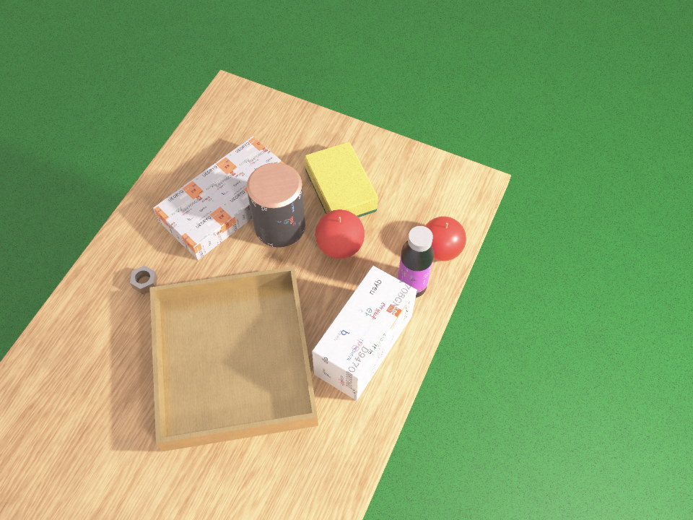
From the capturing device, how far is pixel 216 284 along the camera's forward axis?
0.971 meters

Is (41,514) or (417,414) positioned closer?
(41,514)

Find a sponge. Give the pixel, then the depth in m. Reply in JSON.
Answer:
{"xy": [341, 180], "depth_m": 1.051}

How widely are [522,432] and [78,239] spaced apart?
4.101ft

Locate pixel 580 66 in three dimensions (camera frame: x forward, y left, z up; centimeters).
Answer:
(226.3, -73.6, 60.8)

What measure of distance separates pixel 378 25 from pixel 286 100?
129.5 cm

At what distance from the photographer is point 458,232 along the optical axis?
98.6 centimetres

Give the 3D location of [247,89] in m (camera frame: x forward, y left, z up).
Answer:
(1.186, 0.164, 0.282)

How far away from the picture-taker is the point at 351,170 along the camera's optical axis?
3.480 feet

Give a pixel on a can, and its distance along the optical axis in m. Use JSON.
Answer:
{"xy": [276, 204], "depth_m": 0.941}

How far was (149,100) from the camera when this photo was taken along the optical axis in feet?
7.162

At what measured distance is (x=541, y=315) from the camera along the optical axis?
1831 millimetres

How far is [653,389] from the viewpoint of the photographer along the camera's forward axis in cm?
173.5

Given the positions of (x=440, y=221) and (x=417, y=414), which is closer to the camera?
(x=440, y=221)

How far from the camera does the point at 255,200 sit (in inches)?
37.21

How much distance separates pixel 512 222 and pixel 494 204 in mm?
928

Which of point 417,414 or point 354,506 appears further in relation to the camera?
point 417,414

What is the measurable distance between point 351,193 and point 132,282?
0.330 m

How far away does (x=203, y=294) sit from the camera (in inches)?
38.97
